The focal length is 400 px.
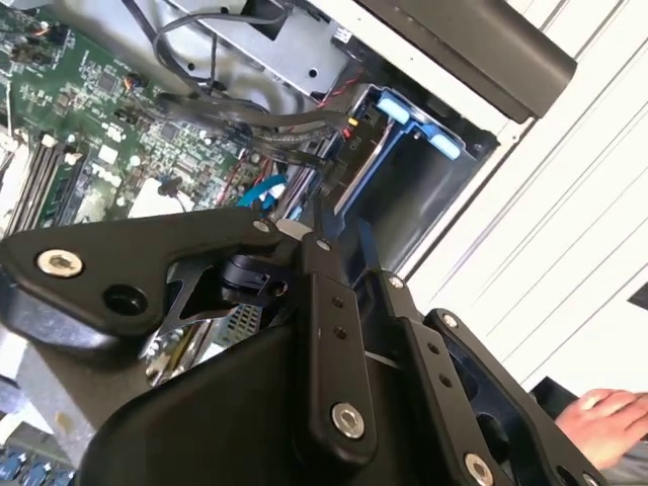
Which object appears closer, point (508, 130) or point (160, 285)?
point (160, 285)

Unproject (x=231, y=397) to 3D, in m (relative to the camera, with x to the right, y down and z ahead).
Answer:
(-0.016, 0.027, 0.068)

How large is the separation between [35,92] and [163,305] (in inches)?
13.76

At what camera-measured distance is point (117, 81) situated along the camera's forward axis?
32.0 centimetres

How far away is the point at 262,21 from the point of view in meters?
0.23

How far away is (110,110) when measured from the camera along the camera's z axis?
328 mm

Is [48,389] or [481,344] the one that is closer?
[48,389]

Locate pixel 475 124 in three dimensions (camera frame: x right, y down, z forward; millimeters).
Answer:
(71, -55, 186)

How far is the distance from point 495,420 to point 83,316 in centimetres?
9.3

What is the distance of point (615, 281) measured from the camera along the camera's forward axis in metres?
0.40

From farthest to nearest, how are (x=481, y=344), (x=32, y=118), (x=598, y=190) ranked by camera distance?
(x=598, y=190)
(x=32, y=118)
(x=481, y=344)

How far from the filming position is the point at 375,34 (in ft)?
0.56

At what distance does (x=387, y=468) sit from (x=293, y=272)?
56mm

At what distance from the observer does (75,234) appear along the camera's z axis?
3.00 inches

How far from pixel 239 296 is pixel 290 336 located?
0.03 m

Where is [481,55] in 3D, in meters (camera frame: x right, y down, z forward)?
(0.070, -0.082, 0.175)

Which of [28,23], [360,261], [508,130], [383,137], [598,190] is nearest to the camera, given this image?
[360,261]

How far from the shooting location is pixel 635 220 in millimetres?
376

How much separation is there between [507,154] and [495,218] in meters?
0.20

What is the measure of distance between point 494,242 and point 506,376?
0.31 metres

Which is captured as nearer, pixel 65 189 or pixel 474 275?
pixel 65 189

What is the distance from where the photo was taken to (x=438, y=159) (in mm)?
258

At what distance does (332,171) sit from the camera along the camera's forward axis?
8.33 inches
